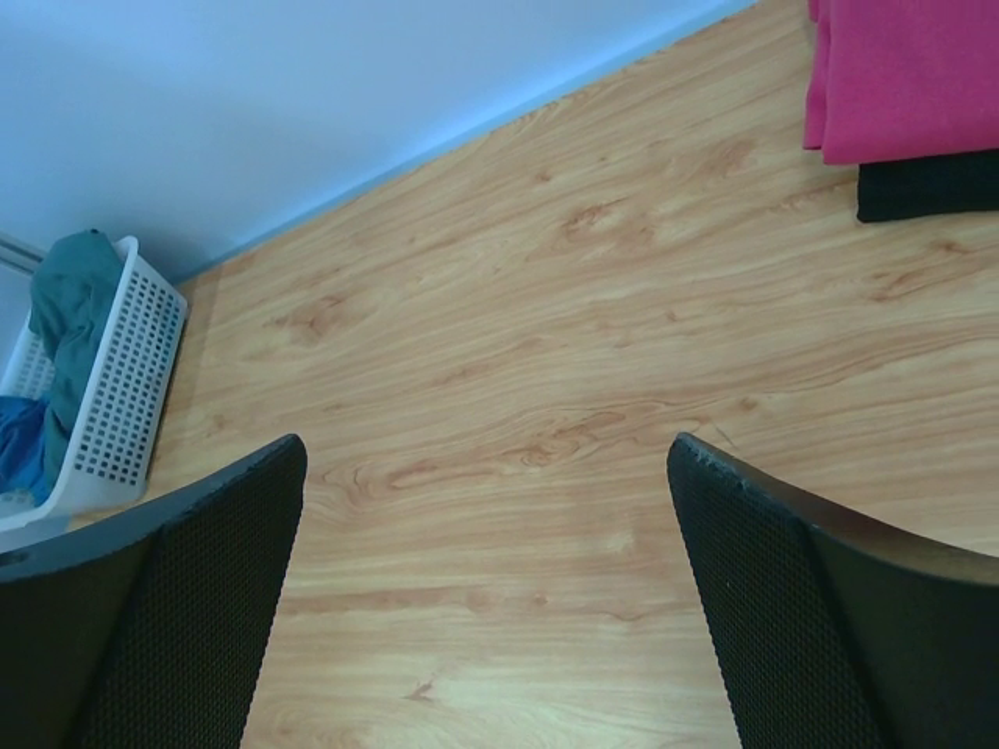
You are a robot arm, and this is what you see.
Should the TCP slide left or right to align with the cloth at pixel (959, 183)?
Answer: right
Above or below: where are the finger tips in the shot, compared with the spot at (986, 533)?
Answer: above
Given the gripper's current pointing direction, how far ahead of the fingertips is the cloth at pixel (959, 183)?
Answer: 202 millimetres
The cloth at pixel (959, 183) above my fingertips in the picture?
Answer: yes
